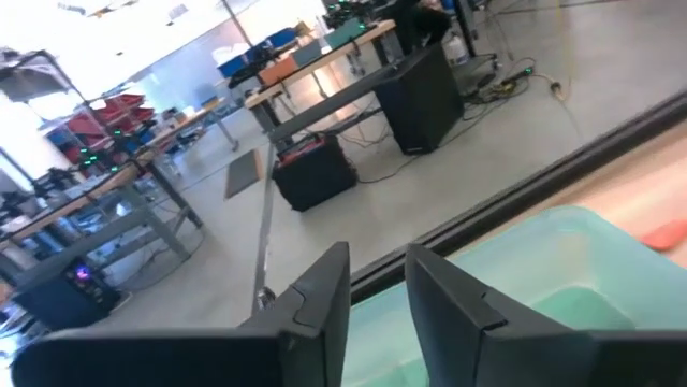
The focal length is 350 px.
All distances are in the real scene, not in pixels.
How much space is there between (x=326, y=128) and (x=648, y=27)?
2.411 metres

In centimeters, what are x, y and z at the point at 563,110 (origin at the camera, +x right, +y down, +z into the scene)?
(129.4, -51.7, 206.2)

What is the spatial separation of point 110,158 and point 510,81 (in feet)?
10.709

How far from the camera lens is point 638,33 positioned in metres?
2.378

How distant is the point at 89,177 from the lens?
2.855 metres

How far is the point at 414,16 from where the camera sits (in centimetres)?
285.2

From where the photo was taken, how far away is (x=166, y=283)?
2.727 m

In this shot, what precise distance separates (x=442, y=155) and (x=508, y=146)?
1.359 ft

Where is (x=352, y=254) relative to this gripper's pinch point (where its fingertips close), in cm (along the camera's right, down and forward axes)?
(2.3, 29.4, 179.6)

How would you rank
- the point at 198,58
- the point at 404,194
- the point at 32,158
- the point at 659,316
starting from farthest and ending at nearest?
the point at 198,58 > the point at 32,158 > the point at 404,194 > the point at 659,316

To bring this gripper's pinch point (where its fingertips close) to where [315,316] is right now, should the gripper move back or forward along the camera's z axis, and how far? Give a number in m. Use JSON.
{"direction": "back", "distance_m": 0.047}

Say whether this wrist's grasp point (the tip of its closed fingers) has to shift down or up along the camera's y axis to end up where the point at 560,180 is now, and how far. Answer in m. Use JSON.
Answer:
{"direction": "up", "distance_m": 0.035}

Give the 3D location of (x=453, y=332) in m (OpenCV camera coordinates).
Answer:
(0.022, 0.028, 0.070)

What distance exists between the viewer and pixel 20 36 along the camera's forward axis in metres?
3.333

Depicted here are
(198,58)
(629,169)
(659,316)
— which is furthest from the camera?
(198,58)

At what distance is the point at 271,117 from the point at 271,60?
440mm

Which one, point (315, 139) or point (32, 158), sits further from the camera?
point (32, 158)

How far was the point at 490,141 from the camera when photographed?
7.101 feet

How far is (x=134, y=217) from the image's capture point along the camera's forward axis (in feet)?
8.984

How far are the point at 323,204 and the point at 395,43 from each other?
136.2 centimetres

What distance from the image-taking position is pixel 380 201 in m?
2.202

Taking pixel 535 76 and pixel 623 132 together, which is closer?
pixel 623 132

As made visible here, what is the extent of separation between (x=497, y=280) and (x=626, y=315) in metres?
0.078

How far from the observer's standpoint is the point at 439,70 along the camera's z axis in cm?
238.9

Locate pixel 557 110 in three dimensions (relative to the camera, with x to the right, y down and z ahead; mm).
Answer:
(1277, -523, 2087)

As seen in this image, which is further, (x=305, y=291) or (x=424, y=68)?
(x=424, y=68)

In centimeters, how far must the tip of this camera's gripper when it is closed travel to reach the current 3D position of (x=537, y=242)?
18.1
